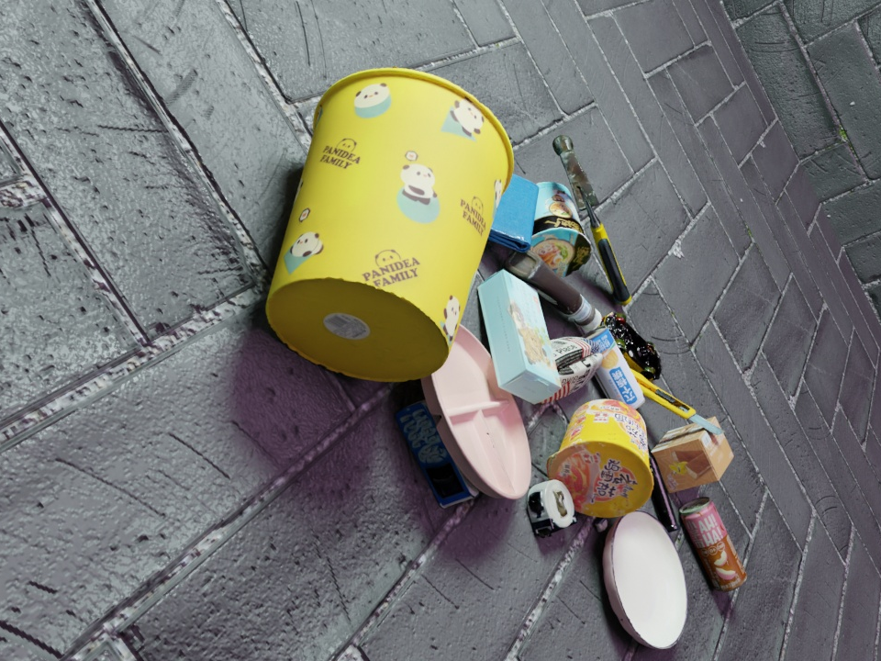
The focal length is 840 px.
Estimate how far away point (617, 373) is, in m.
1.284
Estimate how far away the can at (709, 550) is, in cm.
137.3
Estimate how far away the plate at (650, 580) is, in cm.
118.9
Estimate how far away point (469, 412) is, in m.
0.983
